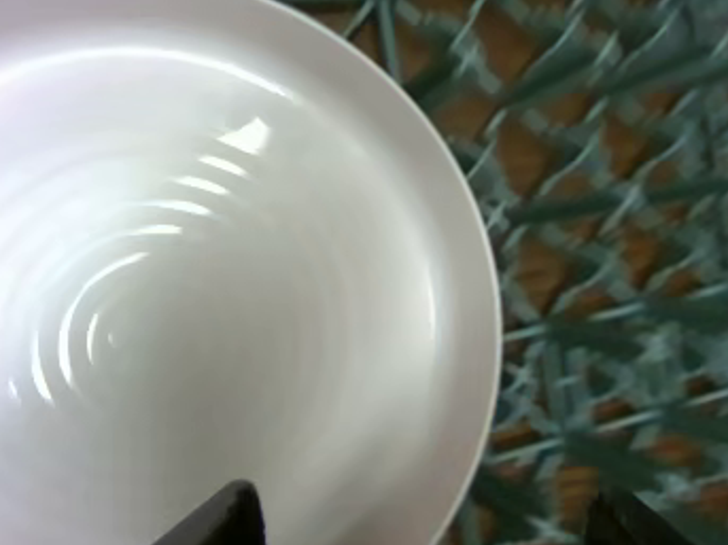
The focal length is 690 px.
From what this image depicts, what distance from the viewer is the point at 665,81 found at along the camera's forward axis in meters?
0.324

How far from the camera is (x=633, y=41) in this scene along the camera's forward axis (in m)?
0.319

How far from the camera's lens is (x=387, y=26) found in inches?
11.31

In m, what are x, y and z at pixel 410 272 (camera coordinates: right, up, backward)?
(0.015, 0.000, -0.209)

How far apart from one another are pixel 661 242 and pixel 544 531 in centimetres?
14.9

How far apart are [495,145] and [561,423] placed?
132mm

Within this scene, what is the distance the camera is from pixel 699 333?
0.331 m

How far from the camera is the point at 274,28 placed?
19.1cm

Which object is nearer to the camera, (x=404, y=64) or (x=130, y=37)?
(x=130, y=37)

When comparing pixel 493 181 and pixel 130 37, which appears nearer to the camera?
pixel 130 37

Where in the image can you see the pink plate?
(92, 317)

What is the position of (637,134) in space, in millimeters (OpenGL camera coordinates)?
(134, 67, -325)

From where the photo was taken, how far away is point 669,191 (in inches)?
12.95

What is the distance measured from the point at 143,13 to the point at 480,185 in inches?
6.53

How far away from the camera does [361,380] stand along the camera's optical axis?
211 mm

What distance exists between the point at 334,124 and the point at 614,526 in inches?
5.84

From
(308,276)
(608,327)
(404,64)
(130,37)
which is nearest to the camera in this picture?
(130,37)

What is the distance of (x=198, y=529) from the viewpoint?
0.260 feet
